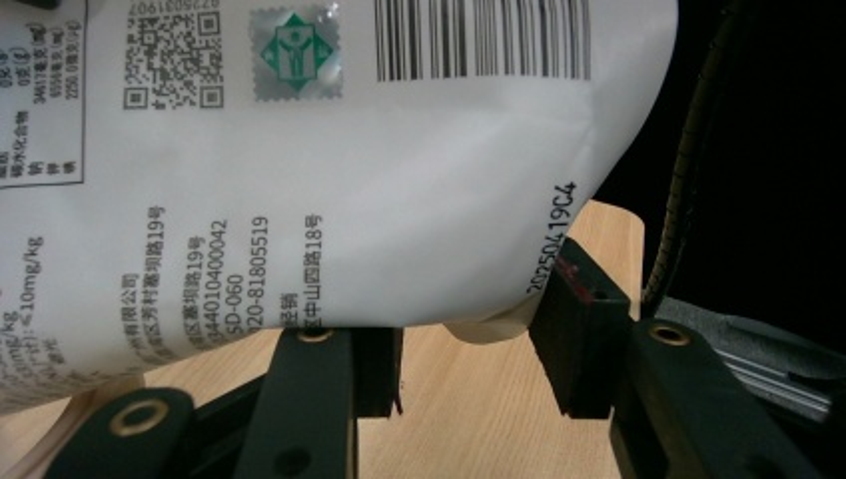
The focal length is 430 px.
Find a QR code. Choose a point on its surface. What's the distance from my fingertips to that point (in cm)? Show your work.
Where the fingertips would meet: at (460, 268), depth ≈ 11.4 cm
QR code: at (174, 44), depth ≈ 6.0 cm
Ahead = object depth − fingertip depth = 6.0 − 11.4 = -5.4 cm
Right of the fingertips ≈ -4.4 cm
Down from the fingertips ≈ -3.5 cm
Distance = √(ahead² + right² + down²) = √((-5.4)² + (-4.4)² + (-3.5)²) = 7.8 cm
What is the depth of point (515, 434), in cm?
19.7
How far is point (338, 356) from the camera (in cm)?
6.3
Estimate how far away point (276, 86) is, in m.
0.06
